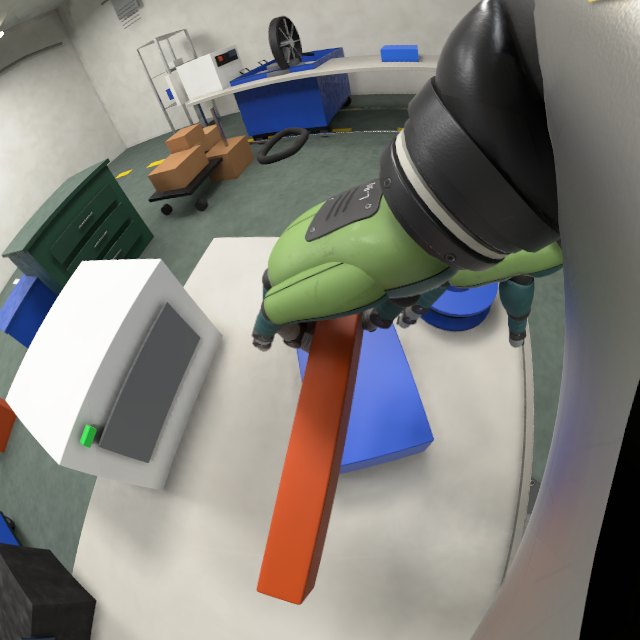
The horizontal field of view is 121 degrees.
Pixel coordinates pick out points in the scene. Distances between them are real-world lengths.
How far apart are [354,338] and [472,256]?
12.5 centimetres

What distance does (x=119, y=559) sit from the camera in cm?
38.6

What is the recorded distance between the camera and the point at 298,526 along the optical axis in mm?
149

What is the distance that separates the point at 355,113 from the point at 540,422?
4089 mm

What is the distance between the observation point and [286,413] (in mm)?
524

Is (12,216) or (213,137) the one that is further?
(12,216)

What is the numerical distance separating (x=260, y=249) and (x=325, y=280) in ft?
2.332

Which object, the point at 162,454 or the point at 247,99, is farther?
the point at 247,99

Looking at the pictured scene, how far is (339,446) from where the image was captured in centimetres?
18.1

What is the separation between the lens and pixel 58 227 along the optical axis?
1597mm

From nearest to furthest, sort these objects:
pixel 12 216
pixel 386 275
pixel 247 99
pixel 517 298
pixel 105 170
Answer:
pixel 386 275, pixel 517 298, pixel 105 170, pixel 247 99, pixel 12 216

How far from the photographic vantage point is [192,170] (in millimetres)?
2430

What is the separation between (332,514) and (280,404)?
21.8 cm

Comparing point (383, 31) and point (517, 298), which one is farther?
point (383, 31)

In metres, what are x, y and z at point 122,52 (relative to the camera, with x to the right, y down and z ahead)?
(-4.071, -5.514, 3.481)

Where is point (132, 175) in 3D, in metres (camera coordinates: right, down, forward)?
(-3.227, -2.487, 4.088)

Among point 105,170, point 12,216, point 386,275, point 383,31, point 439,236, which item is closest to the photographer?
point 439,236

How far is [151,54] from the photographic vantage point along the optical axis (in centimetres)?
360.7

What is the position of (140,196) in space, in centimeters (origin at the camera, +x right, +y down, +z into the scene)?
(-243.1, -167.3, 335.6)

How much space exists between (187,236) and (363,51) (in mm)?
3970

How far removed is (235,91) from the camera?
2434mm

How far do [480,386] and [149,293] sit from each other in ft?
1.914

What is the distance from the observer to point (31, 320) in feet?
5.705
